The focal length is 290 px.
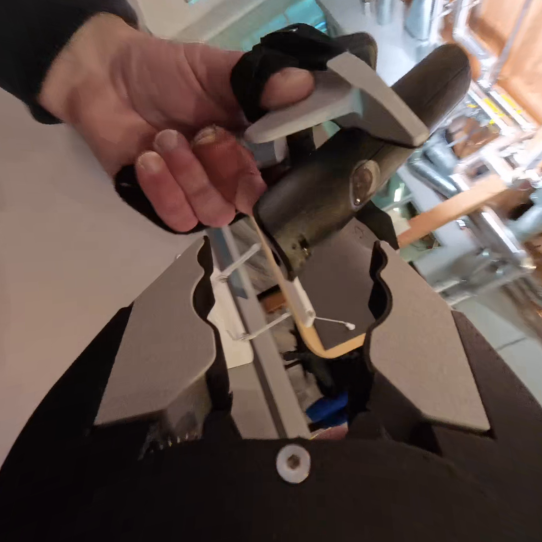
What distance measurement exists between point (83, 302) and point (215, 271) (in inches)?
14.08

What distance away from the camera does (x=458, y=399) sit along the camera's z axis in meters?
0.06

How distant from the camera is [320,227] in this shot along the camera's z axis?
0.12m

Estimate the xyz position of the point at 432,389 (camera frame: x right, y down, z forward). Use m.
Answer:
(0.037, 0.027, 0.064)

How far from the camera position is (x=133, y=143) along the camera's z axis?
0.17 m

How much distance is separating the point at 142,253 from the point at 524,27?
156.05 inches

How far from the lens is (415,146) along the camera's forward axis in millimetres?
102

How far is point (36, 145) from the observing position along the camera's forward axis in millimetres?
369

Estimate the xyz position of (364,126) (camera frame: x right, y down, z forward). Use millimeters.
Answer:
(40, -62, 118)

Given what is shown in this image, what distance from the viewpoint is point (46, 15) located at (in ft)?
0.54

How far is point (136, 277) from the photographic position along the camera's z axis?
1.350 ft

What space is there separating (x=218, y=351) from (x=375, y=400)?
4.2cm

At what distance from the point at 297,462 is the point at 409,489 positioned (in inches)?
0.75

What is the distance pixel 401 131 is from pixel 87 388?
0.12m

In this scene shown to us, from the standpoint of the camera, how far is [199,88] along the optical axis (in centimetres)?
16.0

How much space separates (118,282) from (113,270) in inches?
0.70

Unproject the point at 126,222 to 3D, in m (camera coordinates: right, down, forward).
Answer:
(-0.219, -0.075, 0.455)

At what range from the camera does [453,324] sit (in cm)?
8.0
